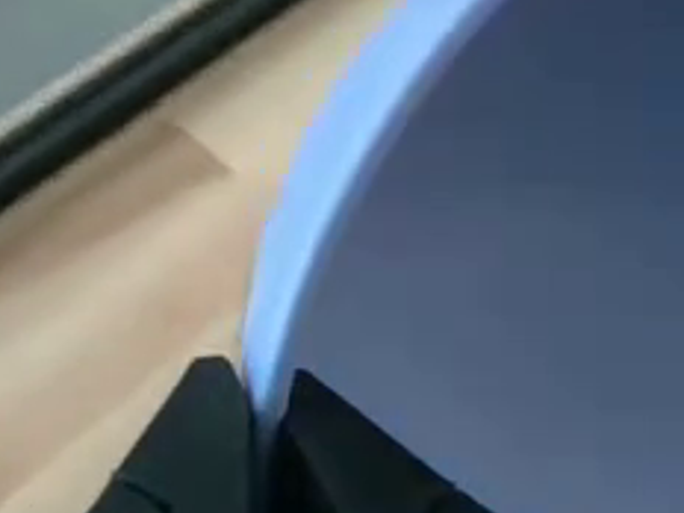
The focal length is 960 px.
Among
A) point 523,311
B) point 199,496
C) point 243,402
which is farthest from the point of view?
point 523,311

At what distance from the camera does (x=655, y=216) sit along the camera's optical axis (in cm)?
14.0

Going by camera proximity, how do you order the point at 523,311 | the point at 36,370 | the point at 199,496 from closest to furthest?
the point at 199,496 < the point at 523,311 < the point at 36,370

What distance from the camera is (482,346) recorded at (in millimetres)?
130

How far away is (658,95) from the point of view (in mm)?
131

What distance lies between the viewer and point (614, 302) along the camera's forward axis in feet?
0.467

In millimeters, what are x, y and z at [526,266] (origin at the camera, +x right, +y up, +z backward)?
(23, -1, -131)

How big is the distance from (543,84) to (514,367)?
3.9 cm

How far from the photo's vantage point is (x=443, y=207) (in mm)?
119

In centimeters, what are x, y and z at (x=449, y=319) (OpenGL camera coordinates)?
(1.3, -0.8, -12.5)

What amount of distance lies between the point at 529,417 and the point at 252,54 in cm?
31.7

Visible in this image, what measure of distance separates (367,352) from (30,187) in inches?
11.40

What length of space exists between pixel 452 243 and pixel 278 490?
0.045m

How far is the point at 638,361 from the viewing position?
147 millimetres

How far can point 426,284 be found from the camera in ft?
0.397

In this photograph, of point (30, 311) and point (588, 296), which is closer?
point (588, 296)

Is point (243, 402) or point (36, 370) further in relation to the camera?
point (36, 370)

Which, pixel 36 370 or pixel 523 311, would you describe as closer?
pixel 523 311

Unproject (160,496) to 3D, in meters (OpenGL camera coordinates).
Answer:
(-0.014, -0.018, -0.072)

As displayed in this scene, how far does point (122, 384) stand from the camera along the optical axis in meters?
0.333

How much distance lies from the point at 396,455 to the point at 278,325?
16 millimetres

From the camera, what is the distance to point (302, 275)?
88mm

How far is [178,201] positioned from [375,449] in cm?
30.4
